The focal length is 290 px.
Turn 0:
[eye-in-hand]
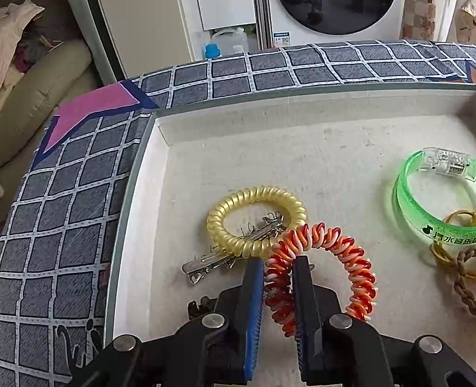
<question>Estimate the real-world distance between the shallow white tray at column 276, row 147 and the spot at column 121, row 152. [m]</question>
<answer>Roughly 0.14 m in a straight line.</answer>
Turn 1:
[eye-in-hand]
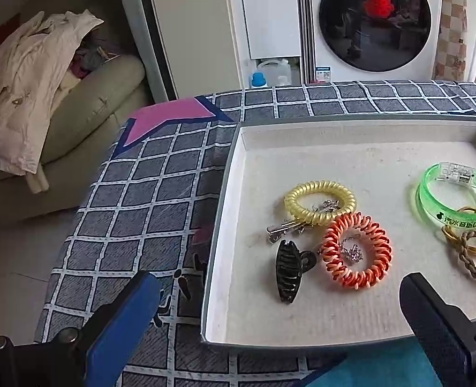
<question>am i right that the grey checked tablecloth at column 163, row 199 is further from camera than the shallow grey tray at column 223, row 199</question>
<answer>yes</answer>
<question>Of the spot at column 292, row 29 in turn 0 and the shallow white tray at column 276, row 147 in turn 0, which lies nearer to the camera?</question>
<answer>The shallow white tray at column 276, row 147 in turn 0, by the look of it.</answer>
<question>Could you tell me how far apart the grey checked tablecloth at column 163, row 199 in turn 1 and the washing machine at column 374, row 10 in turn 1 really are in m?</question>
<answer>My estimate is 1.15 m.</answer>
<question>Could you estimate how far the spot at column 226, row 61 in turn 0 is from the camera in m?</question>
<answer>The depth is 0.31 m.</answer>
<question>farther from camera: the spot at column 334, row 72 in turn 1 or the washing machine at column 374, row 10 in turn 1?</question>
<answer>The spot at column 334, row 72 in turn 1 is deeper.</answer>
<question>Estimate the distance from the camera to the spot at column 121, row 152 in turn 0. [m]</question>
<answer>It's 0.25 m away.</answer>
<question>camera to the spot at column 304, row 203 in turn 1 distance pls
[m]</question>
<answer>Roughly 0.24 m.</answer>
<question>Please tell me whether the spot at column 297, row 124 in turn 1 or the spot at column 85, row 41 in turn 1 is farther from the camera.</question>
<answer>The spot at column 85, row 41 in turn 1 is further.</answer>
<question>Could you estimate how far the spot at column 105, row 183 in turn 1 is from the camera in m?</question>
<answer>Maybe 0.32 m.</answer>
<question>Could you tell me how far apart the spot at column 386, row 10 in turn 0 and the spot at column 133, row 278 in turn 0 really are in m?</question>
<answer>The distance is about 1.29 m.</answer>
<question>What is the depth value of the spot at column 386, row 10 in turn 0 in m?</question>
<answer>About 0.91 m from the camera.</answer>
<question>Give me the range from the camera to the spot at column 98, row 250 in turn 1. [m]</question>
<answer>About 0.25 m from the camera.</answer>
